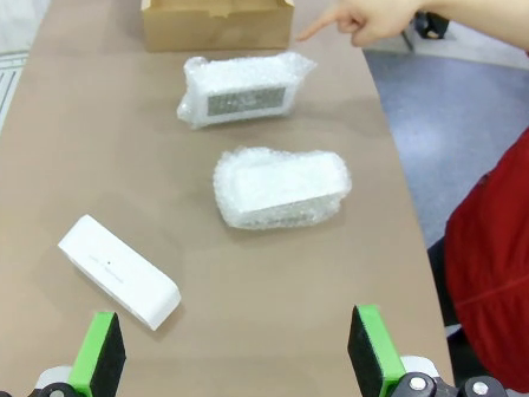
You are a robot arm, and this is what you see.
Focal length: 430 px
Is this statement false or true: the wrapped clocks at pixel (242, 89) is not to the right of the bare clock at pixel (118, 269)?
false
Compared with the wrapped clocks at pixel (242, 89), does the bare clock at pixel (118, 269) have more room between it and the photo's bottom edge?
no
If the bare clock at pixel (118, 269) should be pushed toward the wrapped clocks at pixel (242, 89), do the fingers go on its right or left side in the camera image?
left
